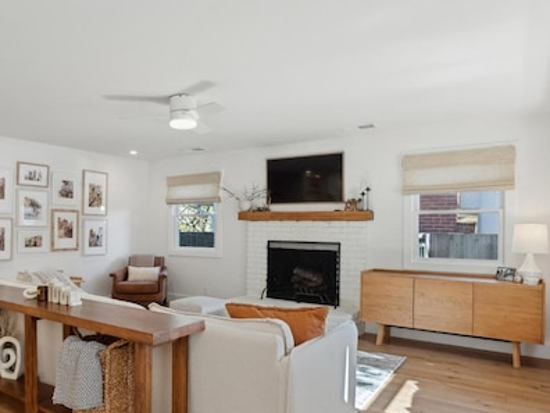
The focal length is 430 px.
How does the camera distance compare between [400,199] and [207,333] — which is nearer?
[207,333]

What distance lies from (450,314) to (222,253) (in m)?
3.20

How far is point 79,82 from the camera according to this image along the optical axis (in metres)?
3.33

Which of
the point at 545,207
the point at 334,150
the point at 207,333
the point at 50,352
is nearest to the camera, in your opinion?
the point at 207,333

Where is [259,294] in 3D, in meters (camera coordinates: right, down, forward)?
(-0.24, 1.21, 5.97)

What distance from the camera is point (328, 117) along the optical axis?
4633 mm

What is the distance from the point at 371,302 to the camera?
4765 millimetres

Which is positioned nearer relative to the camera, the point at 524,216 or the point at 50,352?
the point at 50,352

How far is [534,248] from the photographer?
13.8 feet

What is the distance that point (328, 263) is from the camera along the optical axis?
557 centimetres

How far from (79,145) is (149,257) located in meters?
1.96

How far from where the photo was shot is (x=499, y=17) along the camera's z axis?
103 inches

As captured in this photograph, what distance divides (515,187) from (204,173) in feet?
12.8

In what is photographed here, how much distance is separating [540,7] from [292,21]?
1259 millimetres

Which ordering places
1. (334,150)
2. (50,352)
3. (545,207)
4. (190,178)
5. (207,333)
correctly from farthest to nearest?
(190,178) → (334,150) → (545,207) → (50,352) → (207,333)

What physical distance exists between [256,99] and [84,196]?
351cm

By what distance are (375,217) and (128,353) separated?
148 inches

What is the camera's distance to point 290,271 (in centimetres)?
584

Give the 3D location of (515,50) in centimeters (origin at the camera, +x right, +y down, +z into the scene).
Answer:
(150, -98, 310)

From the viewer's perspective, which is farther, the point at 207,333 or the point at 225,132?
the point at 225,132

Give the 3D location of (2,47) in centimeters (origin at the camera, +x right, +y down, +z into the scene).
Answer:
(-176, -102, 264)

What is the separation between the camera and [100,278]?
249 inches

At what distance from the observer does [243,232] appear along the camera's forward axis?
247 inches
